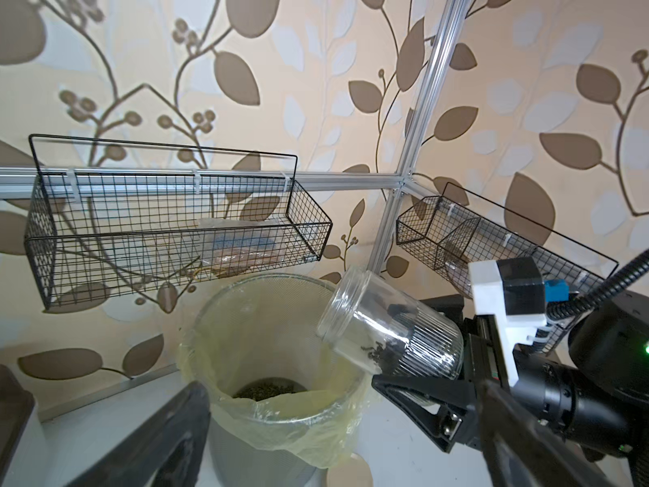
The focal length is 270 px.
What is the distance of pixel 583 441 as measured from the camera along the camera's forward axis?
0.22 meters

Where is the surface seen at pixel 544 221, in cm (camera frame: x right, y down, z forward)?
(44.7, -4.2, 51.9)

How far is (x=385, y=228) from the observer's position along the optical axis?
84.9 centimetres

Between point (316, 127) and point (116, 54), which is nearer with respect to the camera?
point (116, 54)

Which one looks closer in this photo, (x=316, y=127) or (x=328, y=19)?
(x=328, y=19)

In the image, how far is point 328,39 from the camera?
0.50 m

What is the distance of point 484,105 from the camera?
58.9 centimetres

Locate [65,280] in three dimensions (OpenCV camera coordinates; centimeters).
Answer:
(-41.4, 5.6, 46.7)

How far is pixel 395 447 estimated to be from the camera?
569 mm

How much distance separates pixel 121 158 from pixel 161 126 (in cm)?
7.2

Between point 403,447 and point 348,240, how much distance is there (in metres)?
0.49

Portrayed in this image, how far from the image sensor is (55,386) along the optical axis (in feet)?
1.76

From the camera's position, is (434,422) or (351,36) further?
(351,36)

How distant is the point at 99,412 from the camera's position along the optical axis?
1.788 ft

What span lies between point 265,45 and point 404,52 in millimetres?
331

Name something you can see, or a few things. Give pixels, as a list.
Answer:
- bin (249, 455)
- clear open jar (389, 332)

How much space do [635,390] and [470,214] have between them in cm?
46.7

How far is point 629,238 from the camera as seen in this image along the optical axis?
1.386 feet
